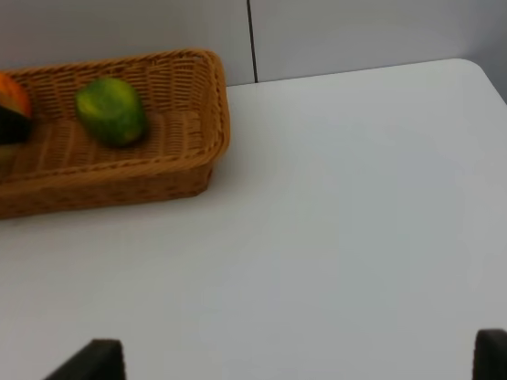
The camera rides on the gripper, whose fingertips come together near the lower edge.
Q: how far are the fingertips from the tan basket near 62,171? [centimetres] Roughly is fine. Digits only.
42
